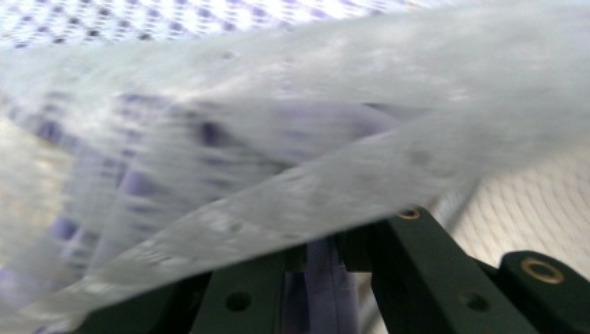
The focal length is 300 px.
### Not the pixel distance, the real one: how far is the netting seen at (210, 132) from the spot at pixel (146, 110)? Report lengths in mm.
23

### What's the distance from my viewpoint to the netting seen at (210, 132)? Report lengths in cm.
9.2

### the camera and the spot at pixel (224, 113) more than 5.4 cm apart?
yes

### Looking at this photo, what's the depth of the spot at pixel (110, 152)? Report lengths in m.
0.092

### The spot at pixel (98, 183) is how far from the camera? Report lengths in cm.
9.0

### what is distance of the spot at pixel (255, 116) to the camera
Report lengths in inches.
3.7

